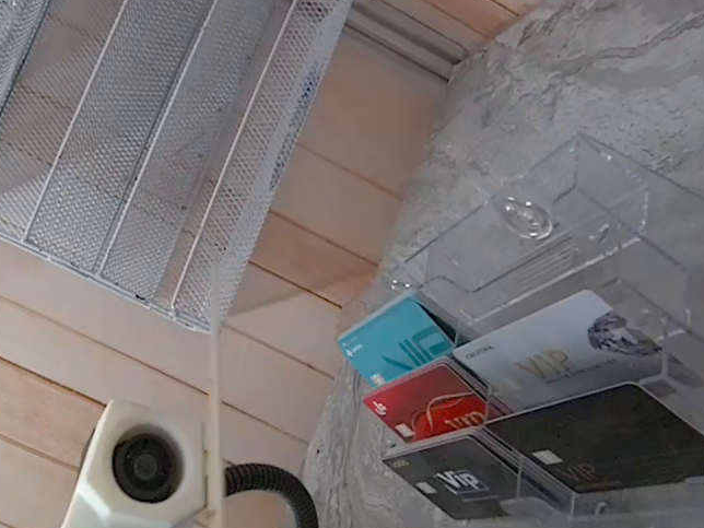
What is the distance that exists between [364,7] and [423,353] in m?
0.49

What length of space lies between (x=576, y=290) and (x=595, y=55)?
27.8cm

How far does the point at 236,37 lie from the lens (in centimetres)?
65.2

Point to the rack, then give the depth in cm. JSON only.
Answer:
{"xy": [576, 244], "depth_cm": 29.9}

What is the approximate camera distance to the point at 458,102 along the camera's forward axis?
0.73 meters

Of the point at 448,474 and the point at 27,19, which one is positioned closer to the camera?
the point at 448,474

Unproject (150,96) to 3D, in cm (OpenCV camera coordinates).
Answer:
(-17.8, -13.5, 61.6)

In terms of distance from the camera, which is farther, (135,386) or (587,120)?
(135,386)

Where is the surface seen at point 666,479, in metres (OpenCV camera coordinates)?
(0.117, 0.079, 0.312)

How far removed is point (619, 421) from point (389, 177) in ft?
1.77

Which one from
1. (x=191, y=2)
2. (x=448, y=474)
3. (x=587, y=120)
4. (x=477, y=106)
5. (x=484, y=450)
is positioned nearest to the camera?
(x=484, y=450)

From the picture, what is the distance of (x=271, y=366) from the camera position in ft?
2.50

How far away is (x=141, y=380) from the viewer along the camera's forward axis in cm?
71.4

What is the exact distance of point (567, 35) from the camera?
57.2 cm

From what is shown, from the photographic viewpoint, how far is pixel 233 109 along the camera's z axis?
2.129 ft

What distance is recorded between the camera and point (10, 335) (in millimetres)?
672

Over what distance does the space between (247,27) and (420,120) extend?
241 mm

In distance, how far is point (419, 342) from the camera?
379mm
